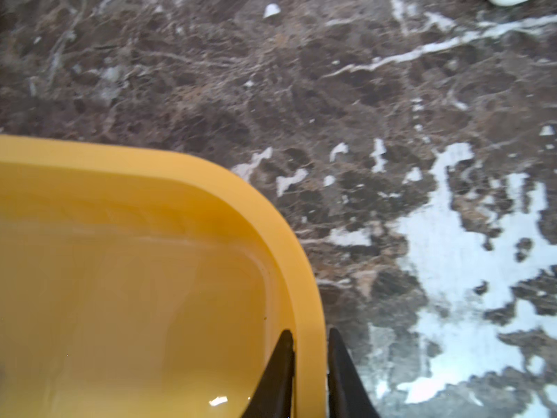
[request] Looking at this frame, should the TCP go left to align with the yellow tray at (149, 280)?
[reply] Yes
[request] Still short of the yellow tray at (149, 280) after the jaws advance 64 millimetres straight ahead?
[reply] No
